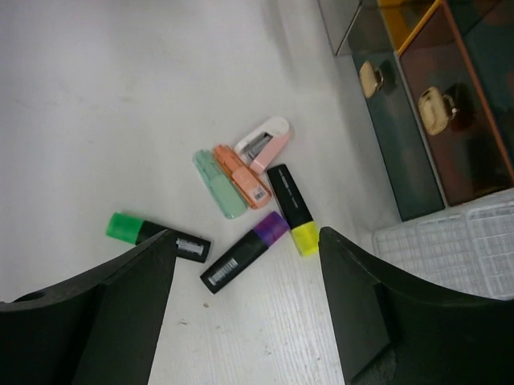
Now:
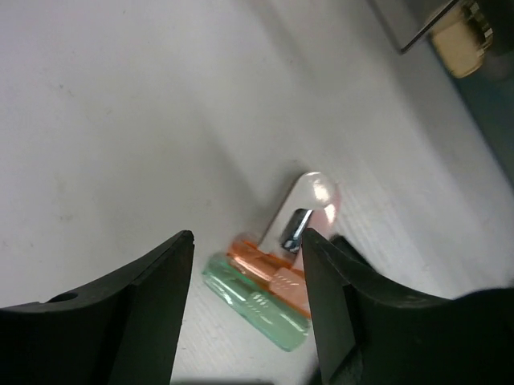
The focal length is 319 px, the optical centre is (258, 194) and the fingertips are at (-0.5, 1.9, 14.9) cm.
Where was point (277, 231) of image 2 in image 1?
[246, 141]
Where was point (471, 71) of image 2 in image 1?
[371, 94]
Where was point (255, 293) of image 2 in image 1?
[222, 176]
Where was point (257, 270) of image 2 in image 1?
[227, 163]
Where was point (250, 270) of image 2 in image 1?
[223, 162]
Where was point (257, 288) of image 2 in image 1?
[224, 173]
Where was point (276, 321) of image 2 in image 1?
[229, 197]
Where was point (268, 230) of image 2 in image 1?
[241, 139]
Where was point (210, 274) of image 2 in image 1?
[198, 157]
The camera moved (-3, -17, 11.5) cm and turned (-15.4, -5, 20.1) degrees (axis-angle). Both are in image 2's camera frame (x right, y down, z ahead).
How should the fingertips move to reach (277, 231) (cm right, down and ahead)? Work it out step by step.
Match in image 1: (246, 141)
Lens distortion: small
Corrected for the turn = (246, 141) rotated by (15.4, 5, -20.1) degrees = (239, 52)
Disparity in y = 52 - 231 = -179 px
Pixels from centre = 52 - 194 = -142 px
Depth = (focal length · move down - pixels from centre · move ahead) / disparity = (319 · (-17) - (-142) · 11.5) / (-179) = (-5423 - (-1633)) / (-179) = -3790 / (-179) = 21.2 cm
Right of the camera = (x - centre x) · depth / focal length = (277 - 258) · 21.2 / 319 = 1.3 cm
Down from the camera = (y - centre y) · depth / focal length = (231 - 194) · 21.2 / 319 = 2.5 cm
Offset = (right, down, depth) - fingertips = (1.3, 2.5, 21.2) - (-0.5, 1.9, 14.9) = (1.8, 0.6, 6.3) cm
Between the fingers? no
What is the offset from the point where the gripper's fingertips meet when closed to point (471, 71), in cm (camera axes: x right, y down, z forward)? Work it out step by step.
Match in image 1: (371, 94)
Lens distortion: small
Corrected for the turn = (371, 94) rotated by (15.4, 5, -20.1) degrees = (357, -63)
Disparity in y = -63 - 71 = -134 px
Pixels from centre = -63 - 194 = -257 px
Depth = (focal length · move down - pixels from centre · move ahead) / disparity = (319 · (-17) - (-257) · 11.5) / (-134) = (-5423 - (-2955.5)) / (-134) = -2467.5 / (-134) = 18.4 cm
Right of the camera ≈ 12.5 cm
Down from the camera ≈ -7.2 cm
Offset = (right, down, depth) - fingertips = (12.5, -7.2, 18.4) - (-0.5, 1.9, 14.9) = (13.0, -9.1, 3.5) cm
Between the fingers? no
